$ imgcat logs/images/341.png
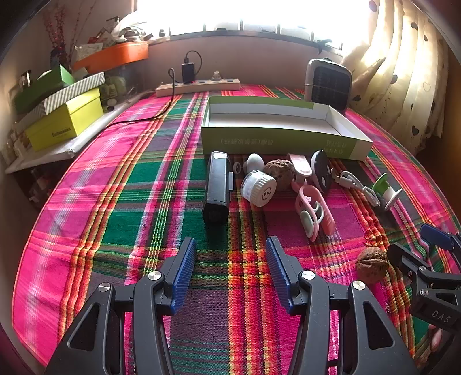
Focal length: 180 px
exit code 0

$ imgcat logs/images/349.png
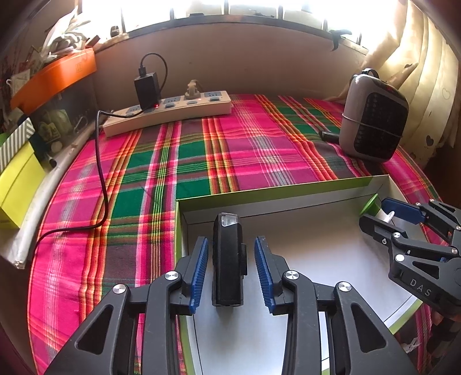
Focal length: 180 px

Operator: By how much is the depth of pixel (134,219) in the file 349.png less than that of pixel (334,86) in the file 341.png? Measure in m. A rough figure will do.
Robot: 0.14
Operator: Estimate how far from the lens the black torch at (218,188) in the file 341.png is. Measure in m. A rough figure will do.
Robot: 0.13
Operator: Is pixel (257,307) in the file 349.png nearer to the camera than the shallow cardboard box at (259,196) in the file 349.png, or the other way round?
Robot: pixel (257,307) in the file 349.png
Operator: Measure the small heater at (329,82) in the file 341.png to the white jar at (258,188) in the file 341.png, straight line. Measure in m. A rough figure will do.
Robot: 0.37
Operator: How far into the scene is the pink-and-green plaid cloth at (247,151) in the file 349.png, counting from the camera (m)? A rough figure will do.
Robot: 0.23
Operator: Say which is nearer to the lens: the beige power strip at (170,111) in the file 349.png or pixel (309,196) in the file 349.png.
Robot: pixel (309,196) in the file 349.png
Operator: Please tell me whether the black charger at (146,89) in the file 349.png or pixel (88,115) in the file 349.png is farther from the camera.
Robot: pixel (88,115) in the file 349.png
